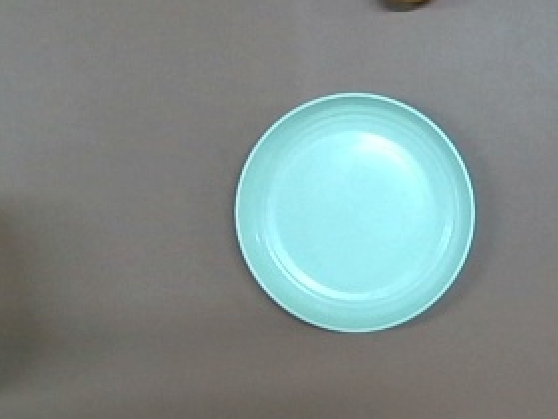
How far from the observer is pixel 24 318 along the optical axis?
71.4 cm

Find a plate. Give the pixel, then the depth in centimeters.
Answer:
[356, 211], 65.1 centimeters

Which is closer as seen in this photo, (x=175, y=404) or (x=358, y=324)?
(x=358, y=324)

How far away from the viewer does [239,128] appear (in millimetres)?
671

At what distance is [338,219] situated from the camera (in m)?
0.654

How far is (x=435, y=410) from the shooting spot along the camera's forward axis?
0.658 m

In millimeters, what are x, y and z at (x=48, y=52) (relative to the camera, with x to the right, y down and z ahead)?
(-190, -131, 694)

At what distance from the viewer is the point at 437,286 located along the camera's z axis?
631mm

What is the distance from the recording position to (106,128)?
2.265 feet

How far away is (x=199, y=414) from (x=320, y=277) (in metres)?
0.167

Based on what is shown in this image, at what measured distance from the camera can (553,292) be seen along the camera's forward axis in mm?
634

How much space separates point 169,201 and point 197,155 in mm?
47

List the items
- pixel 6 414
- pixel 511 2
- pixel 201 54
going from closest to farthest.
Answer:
pixel 511 2
pixel 201 54
pixel 6 414

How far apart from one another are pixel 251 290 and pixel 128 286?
10.8 centimetres

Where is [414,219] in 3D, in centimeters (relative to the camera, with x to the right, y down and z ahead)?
(11.5, 0.9, 64.3)

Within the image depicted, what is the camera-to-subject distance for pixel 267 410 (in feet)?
2.241

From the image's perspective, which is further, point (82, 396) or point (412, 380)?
point (82, 396)

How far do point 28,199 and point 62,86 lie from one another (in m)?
0.102
